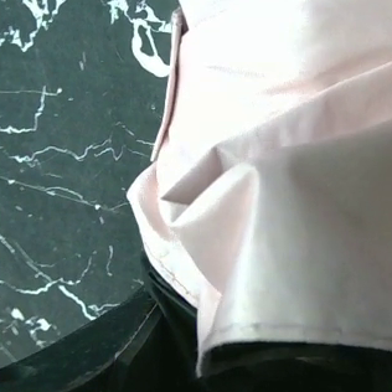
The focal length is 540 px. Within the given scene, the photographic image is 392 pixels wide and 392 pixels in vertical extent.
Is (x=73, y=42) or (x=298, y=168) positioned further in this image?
(x=73, y=42)

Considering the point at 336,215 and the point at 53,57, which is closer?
the point at 336,215

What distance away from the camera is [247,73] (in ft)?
0.331

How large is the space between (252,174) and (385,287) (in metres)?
0.027

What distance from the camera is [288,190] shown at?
3.16 inches

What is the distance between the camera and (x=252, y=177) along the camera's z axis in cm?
8.2

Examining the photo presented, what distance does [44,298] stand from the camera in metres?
0.263

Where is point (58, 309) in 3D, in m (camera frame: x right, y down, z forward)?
(-0.061, 0.052, 0.257)

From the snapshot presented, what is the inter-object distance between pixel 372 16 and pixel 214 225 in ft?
0.156

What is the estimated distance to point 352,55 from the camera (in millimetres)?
93

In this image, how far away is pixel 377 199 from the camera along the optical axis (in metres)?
0.083

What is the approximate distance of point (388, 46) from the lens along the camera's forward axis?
93 millimetres

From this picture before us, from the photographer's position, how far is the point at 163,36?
180 millimetres

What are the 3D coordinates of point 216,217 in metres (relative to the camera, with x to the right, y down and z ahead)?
(0.004, 0.003, 0.086)

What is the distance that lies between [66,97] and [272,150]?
0.152 metres

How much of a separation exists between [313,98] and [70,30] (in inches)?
5.74

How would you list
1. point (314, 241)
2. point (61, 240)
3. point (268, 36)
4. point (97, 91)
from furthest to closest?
1. point (61, 240)
2. point (97, 91)
3. point (268, 36)
4. point (314, 241)

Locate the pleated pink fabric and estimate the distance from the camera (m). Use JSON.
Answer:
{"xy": [335, 151], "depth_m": 0.083}
